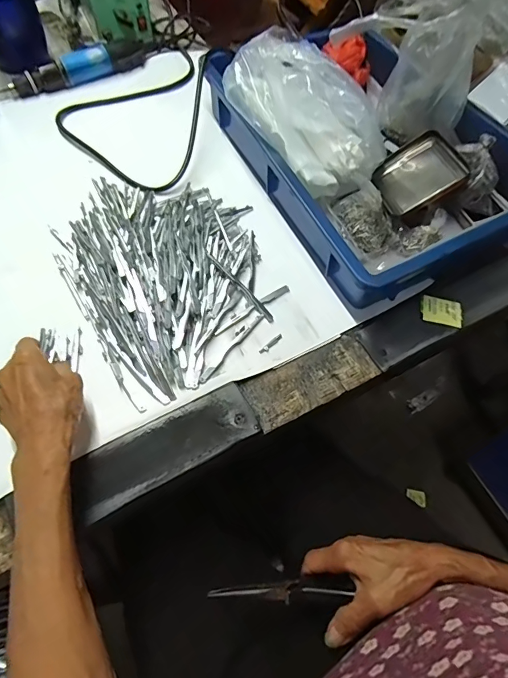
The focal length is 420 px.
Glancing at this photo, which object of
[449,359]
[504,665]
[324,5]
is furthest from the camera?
[324,5]

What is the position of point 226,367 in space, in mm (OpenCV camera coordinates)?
(-27, 29, 425)

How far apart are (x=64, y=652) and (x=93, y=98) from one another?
2.338 feet

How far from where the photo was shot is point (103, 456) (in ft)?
1.18

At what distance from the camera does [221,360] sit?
0.43 m

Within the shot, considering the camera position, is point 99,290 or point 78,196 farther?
point 78,196

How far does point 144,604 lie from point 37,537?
0.26 meters

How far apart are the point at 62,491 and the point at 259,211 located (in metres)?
0.40

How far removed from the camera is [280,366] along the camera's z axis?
43.4cm

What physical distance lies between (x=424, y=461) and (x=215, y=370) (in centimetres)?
83.9

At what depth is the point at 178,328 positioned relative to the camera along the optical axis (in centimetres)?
43.4

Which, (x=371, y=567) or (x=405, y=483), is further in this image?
(x=405, y=483)

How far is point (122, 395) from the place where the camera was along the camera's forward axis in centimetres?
40.3

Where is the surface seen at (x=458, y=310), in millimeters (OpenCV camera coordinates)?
(232, -33, 479)

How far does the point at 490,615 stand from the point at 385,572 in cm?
7.5

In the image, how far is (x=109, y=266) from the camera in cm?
46.6

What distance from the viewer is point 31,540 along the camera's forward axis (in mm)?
270

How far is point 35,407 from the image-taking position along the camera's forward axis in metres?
0.32

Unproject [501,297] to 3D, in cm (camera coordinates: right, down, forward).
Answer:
(29.5, -4.9, 50.3)

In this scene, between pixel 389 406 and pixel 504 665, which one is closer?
pixel 504 665

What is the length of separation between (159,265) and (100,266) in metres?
0.07

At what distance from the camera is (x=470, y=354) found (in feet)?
3.84

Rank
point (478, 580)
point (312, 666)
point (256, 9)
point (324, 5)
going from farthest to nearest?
point (324, 5) > point (256, 9) > point (312, 666) > point (478, 580)
